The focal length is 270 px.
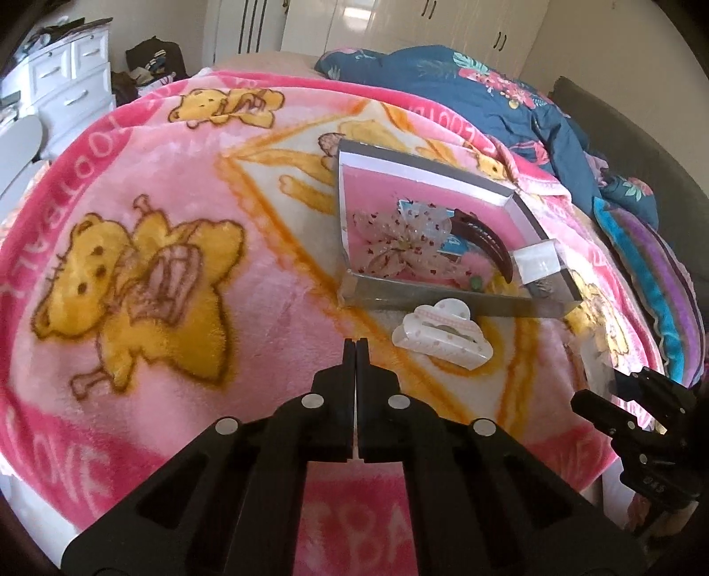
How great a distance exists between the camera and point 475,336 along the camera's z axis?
0.630 feet

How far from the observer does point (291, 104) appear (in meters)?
0.45

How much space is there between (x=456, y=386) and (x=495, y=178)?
44.4 cm

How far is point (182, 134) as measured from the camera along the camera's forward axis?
29.3cm

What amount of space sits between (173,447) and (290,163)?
318 millimetres

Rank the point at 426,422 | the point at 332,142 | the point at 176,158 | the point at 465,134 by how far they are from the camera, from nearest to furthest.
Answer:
the point at 426,422
the point at 176,158
the point at 332,142
the point at 465,134

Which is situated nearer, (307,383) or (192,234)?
(307,383)

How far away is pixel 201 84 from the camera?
0.38 meters

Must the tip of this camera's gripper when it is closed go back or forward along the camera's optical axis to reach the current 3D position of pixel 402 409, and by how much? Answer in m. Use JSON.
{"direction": "back", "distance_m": 0.056}

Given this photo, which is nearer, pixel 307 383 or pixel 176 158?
pixel 307 383

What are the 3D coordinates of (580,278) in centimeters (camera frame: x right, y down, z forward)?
(38.7, -0.6, 34.9)

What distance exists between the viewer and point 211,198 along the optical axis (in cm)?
24.2

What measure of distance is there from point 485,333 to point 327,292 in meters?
0.15

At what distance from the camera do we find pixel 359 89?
1.661 feet

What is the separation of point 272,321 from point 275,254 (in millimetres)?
65

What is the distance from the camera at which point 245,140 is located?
0.33 metres

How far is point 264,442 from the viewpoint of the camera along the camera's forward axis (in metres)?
0.06

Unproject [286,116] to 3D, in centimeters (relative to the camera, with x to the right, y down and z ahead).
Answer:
(-12.0, -29.1, 40.6)

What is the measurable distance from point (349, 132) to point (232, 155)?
0.21m

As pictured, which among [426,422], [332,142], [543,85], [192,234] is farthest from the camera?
[543,85]

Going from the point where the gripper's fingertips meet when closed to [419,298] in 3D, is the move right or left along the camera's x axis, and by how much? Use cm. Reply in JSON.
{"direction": "right", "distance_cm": 5.0}

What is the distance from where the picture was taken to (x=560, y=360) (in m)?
0.23

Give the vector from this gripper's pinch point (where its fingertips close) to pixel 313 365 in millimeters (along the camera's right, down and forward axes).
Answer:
(-27, 20, 43)

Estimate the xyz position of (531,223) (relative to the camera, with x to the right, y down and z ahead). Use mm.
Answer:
(274, -91, 350)

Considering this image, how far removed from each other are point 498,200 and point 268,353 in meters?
0.42

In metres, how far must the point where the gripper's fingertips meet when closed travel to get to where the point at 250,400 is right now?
0.07

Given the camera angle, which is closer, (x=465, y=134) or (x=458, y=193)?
(x=458, y=193)
